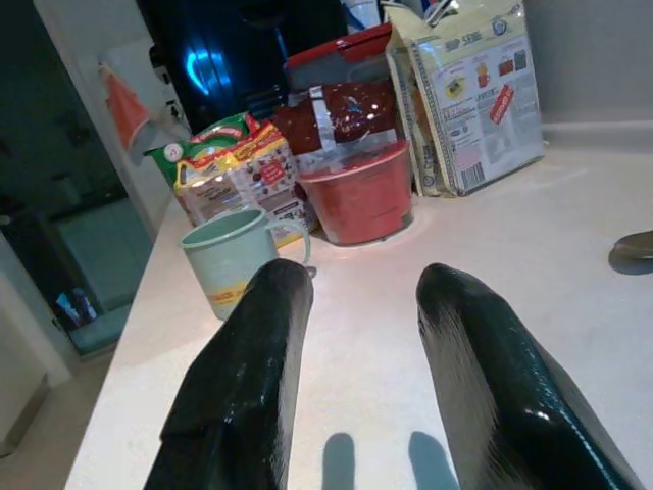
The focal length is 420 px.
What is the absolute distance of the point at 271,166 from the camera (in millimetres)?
494

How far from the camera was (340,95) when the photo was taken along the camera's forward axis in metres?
0.510

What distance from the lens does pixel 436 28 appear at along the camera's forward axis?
0.462m

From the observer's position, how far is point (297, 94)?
542mm

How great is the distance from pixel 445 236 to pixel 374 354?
6.94 inches

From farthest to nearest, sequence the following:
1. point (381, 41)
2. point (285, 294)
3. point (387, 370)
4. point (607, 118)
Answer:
point (381, 41)
point (607, 118)
point (387, 370)
point (285, 294)

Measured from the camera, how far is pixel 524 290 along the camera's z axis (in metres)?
0.280

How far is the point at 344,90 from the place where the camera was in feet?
1.695

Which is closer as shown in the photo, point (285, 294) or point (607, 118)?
point (285, 294)

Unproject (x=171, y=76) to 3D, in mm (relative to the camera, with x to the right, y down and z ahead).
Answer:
(-228, -240, 591)

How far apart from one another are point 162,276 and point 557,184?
491 millimetres

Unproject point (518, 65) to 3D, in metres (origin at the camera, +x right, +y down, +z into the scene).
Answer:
(0.209, -0.199, 0.463)

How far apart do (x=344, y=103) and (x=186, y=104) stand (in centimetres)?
24.8

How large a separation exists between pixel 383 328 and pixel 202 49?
499mm

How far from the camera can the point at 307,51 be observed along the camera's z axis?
0.572 metres

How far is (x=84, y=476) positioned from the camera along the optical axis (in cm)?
25.0

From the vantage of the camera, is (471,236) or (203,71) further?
(203,71)

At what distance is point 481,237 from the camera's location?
37.8 cm

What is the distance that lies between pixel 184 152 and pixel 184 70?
13.3cm

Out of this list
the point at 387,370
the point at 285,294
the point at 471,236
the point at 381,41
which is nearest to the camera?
the point at 285,294

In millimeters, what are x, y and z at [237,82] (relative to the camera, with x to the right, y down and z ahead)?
(-138, -237, 607)

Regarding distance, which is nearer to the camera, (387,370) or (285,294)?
(285,294)

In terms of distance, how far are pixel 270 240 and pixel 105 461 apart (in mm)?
203
